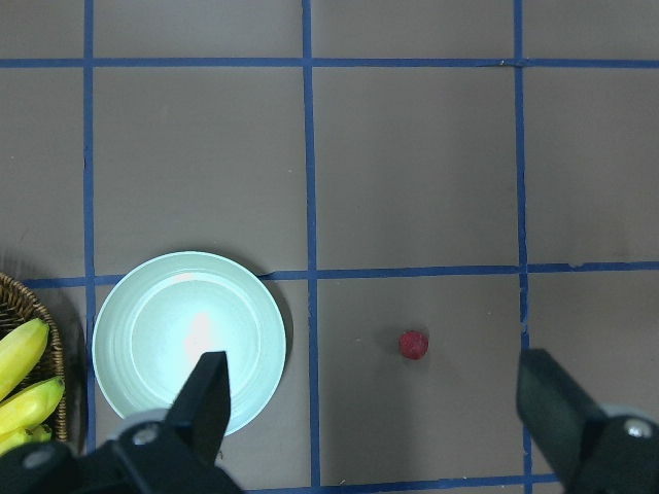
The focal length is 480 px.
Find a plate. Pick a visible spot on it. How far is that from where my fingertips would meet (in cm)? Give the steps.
Where the fingertips would meet: pixel (372, 362), depth: about 15.9 cm
Plate: pixel (181, 306), depth: about 51.1 cm
Forward = object depth - fingertip depth = 51.1 - 15.9 = 35.2 cm
Right of the fingertips: about -17.7 cm
Down from the fingertips: about 2.6 cm
Straight-line distance = sqrt(forward^2 + right^2 + down^2) = sqrt(35.2^2 + (-17.7)^2 + 2.6^2) = 39.5 cm
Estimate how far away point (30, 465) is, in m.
0.09
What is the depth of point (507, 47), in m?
0.54
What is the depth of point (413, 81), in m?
0.53
